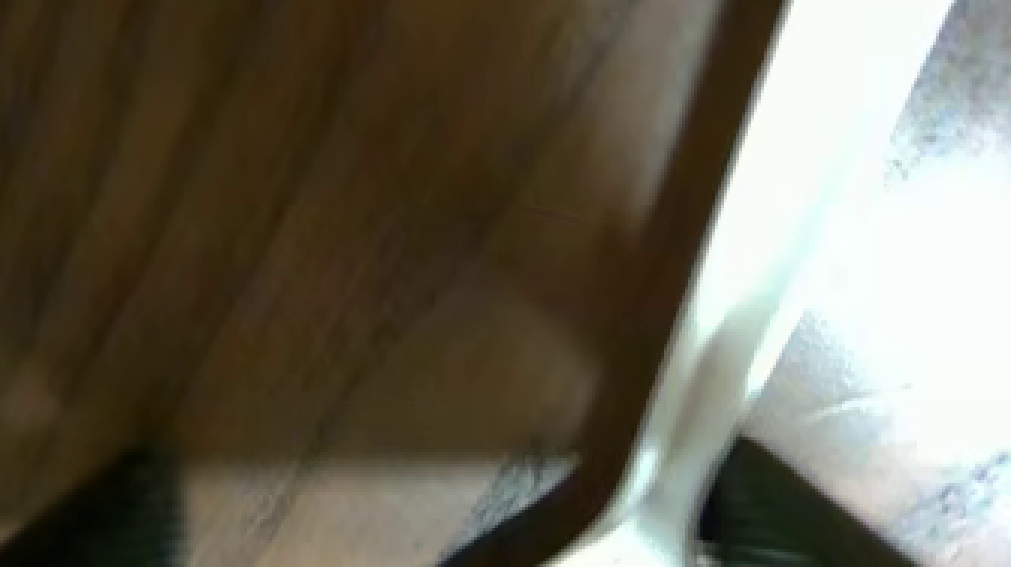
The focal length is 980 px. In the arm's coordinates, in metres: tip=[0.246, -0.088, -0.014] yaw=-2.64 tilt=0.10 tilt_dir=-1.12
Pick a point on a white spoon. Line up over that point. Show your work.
White spoon: pixel (795, 200)
Where the gripper would land: (423, 504)
Offset right in the picture: about 0.032 m
Offset up in the picture: about 0.034 m
Picture right, in the arm's axes = (cos(yaw), sin(yaw)) = (cos(-2.64), sin(-2.64)) = (-0.877, -0.481)
Picture up, in the arm's axes = (-sin(yaw), cos(yaw)) = (0.481, -0.877)
Move = offset right * picture right + offset up * picture up = 0.032 * (-0.877, -0.481) + 0.034 * (0.481, -0.877) = (-0.012, -0.045) m
Target = tip + move = (0.246, -0.088) + (-0.012, -0.045) = (0.234, -0.133) m
Length of the move = sqrt((-0.012)^2 + (-0.045)^2) = 0.047 m
Lined up before moving (within 0.02 m)? 0.047 >= 0.02, so no
